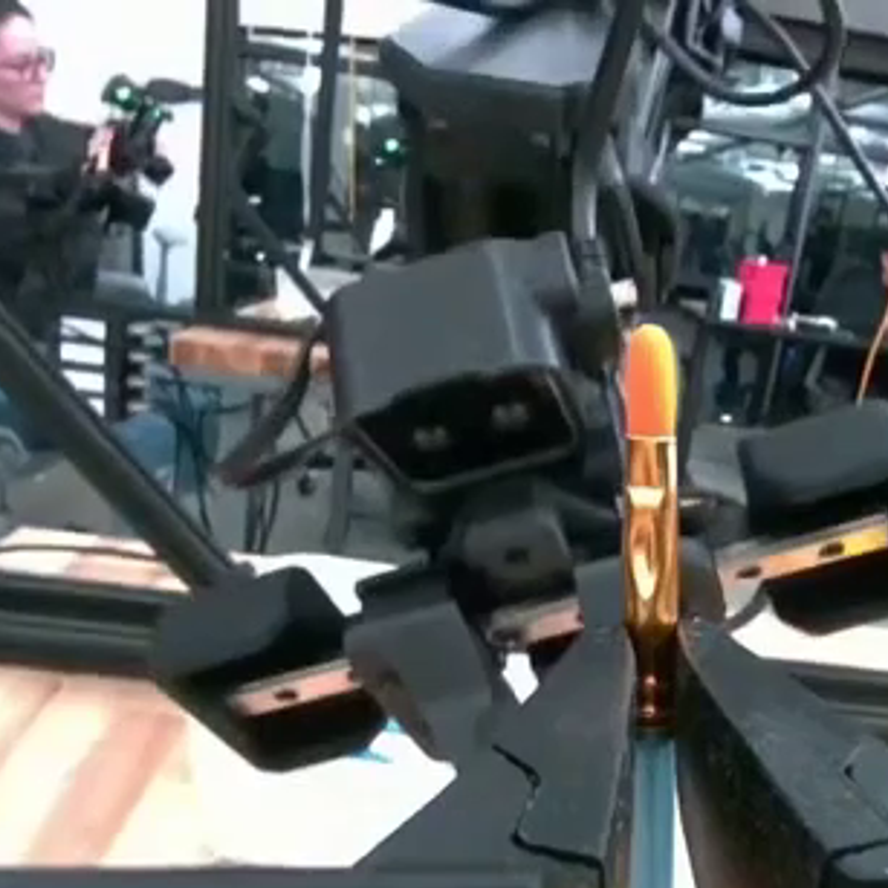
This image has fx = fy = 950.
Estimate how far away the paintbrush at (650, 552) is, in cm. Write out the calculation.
True size ≈ 4.5 cm
Edge pixels: (650, 325), (650, 727)
Size in the image = 727 − 325 = 402 px
Distance = focal length × true size ÷ size in the image = 950 × 4.5 ÷ 402 = 10.6 cm
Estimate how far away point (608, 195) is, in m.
0.247
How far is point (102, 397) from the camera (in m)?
1.519
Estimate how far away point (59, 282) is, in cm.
151.4
